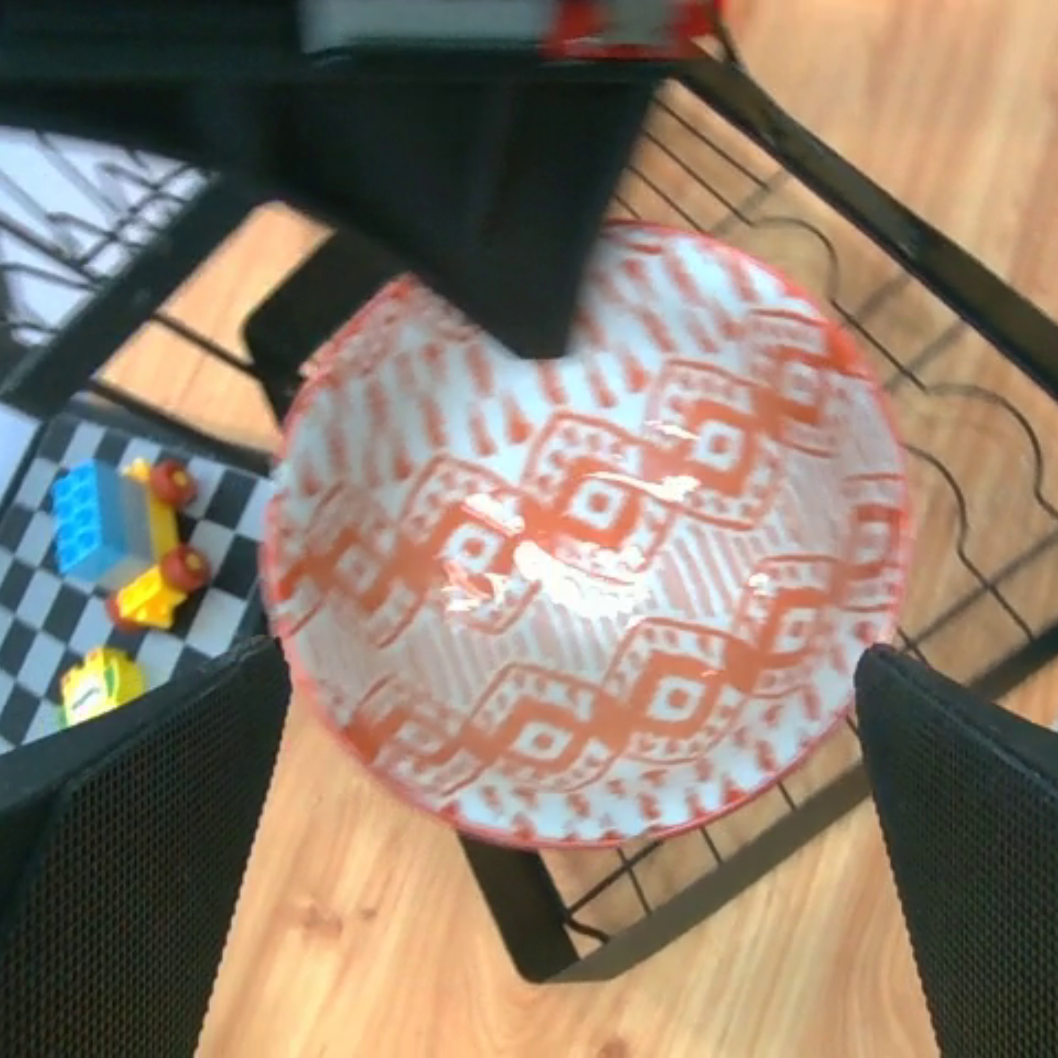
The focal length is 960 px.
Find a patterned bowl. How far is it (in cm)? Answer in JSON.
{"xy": [591, 541], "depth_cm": 21.9}
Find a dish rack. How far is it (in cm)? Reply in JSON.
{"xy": [1045, 446], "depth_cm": 37.8}
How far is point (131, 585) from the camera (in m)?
0.554
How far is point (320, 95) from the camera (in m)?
0.142
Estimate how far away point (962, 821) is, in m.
0.107
